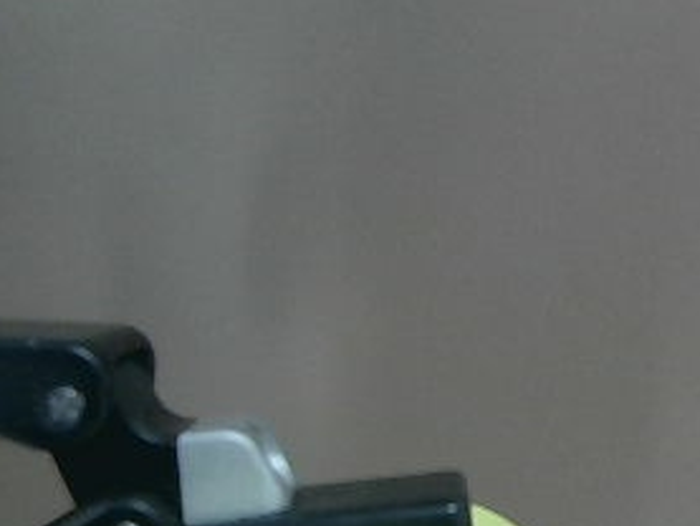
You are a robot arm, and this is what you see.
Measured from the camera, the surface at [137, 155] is 0.441 m away.
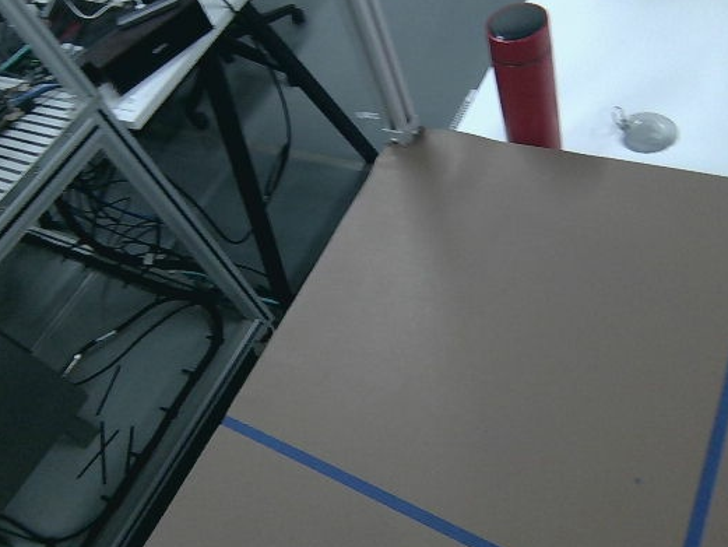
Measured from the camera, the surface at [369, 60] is 0.656 m away.
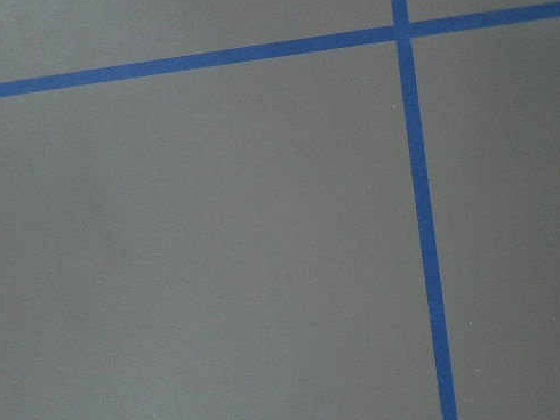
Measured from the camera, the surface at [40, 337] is 0.380 m away.
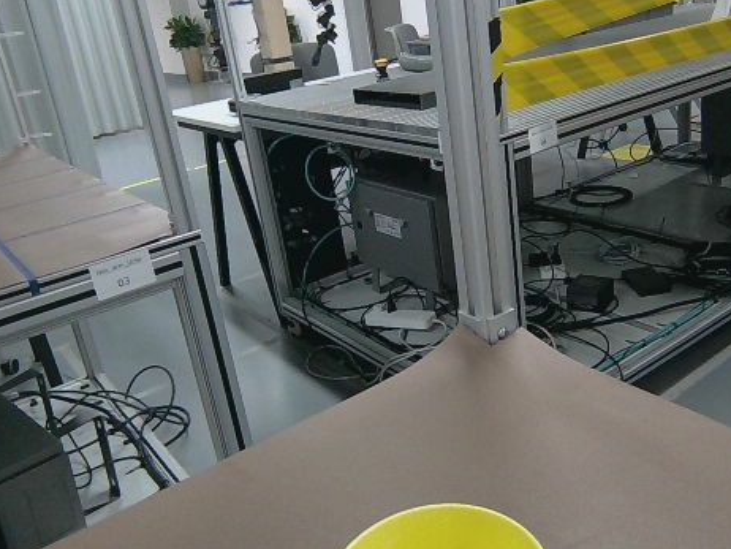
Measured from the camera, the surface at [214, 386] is 1.162 m away.
